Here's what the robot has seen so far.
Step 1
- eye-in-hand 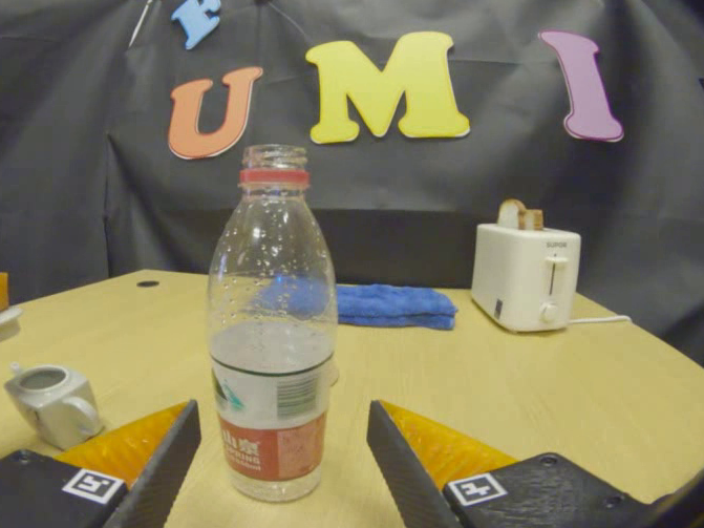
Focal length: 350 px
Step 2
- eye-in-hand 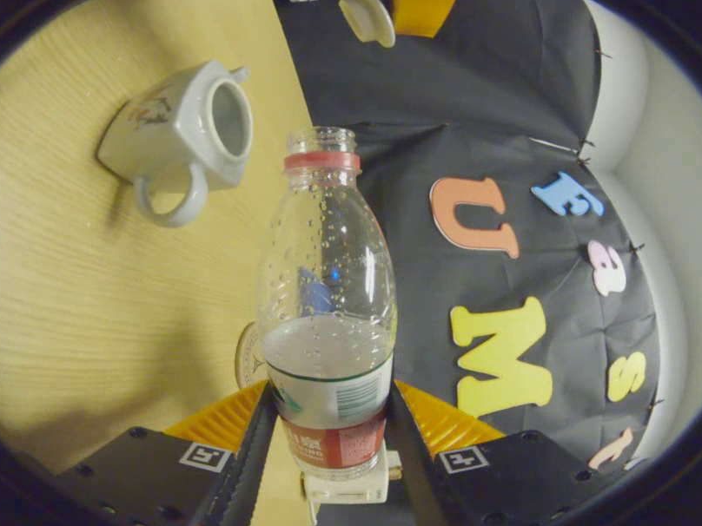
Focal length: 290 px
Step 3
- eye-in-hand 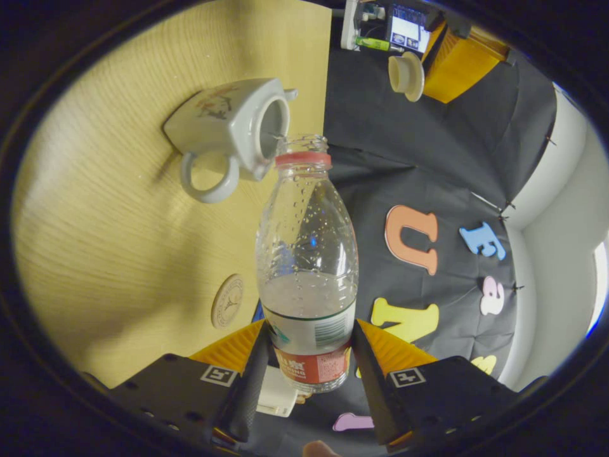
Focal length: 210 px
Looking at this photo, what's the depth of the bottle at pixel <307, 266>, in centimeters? 10.3 centimeters
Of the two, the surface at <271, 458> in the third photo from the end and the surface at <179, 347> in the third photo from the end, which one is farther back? the surface at <179, 347> in the third photo from the end
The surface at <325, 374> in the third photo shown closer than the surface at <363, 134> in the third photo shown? yes
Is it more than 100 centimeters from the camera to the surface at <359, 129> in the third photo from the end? no
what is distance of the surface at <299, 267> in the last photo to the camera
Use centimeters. 10.4 centimeters
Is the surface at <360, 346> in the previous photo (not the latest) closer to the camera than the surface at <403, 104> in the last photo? yes
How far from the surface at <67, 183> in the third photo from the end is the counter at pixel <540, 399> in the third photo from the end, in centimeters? 124.7 centimeters
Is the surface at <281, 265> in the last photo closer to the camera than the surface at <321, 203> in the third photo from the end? yes
